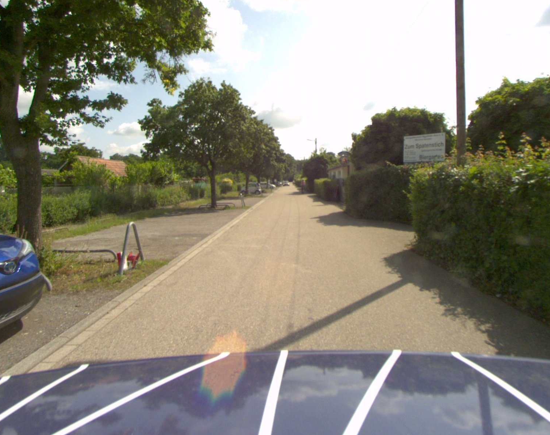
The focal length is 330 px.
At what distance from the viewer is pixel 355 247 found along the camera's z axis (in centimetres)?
828

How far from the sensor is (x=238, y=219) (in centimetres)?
1498

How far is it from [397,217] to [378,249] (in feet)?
14.1

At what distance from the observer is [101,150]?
27.0 m

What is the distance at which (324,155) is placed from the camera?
39.9 metres

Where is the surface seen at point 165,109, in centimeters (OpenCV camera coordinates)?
(-635, -630, 1906)

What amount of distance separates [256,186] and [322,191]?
1591 cm

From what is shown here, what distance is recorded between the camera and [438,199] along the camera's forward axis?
580cm

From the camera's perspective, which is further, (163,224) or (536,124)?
(163,224)

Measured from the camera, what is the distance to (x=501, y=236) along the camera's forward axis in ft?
14.2

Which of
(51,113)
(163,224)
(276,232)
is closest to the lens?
(51,113)

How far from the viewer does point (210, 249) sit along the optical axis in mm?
8793

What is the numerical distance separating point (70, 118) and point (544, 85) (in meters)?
12.5

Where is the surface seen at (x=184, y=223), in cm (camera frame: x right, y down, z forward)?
(-380, 20, 1430)

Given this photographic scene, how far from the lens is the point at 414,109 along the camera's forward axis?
43.9 ft

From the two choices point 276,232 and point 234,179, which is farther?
point 234,179

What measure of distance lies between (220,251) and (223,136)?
11998 mm

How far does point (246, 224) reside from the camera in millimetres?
13537

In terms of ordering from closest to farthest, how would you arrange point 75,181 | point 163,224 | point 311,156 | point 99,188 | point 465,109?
point 465,109 → point 163,224 → point 75,181 → point 99,188 → point 311,156

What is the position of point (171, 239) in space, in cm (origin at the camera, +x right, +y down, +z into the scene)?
(-312, 63, 1033)

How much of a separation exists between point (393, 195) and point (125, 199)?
1405cm

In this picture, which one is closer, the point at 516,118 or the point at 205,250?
the point at 205,250

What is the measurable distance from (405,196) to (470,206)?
6797 millimetres
